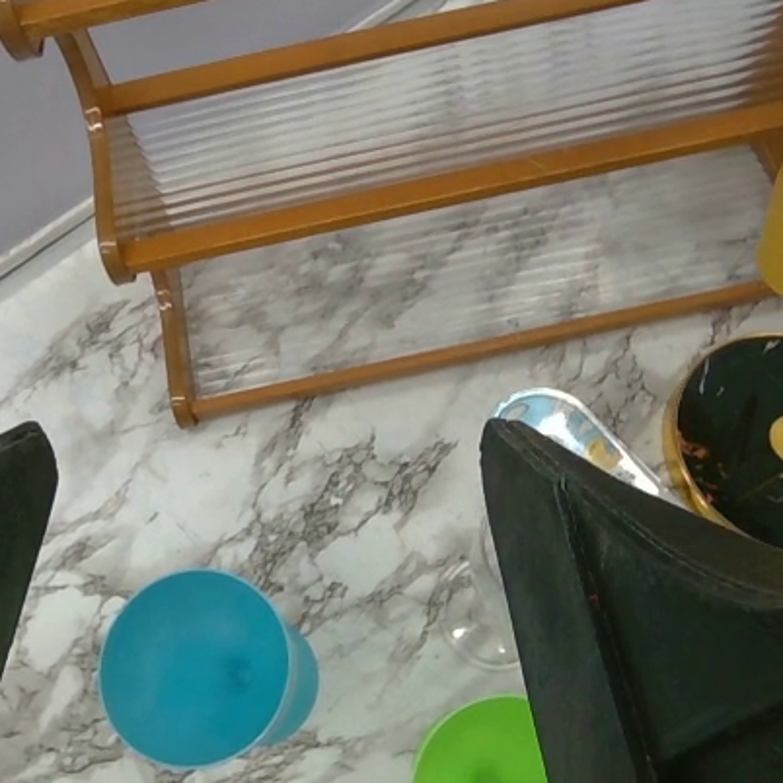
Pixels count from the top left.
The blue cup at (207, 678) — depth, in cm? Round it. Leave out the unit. 38
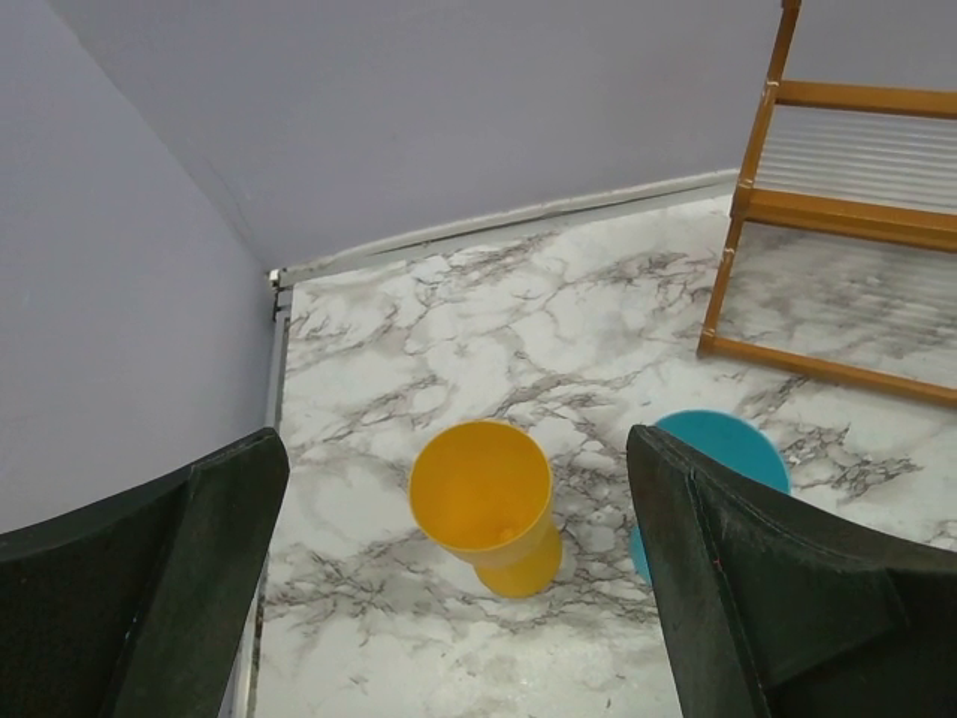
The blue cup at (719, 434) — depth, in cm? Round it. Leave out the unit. 34
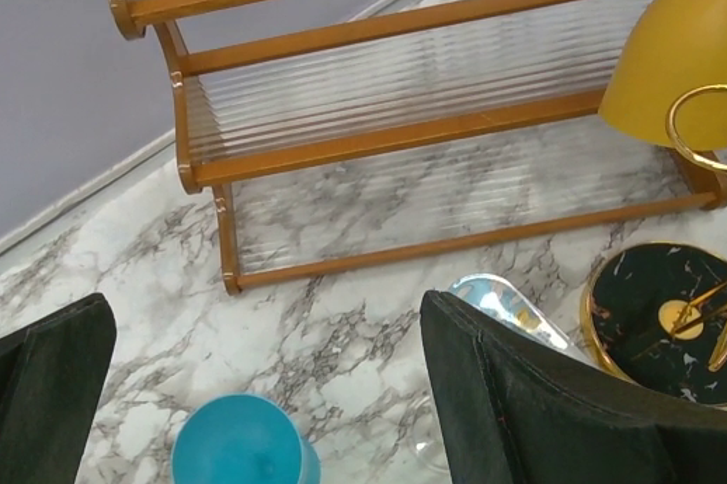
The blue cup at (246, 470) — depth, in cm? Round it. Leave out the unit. 40
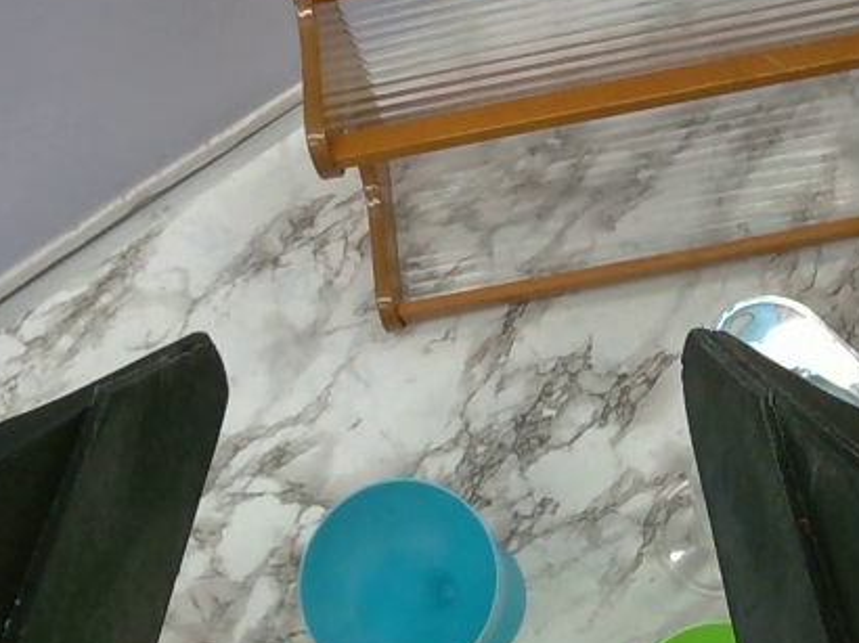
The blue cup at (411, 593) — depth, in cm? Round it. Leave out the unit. 39
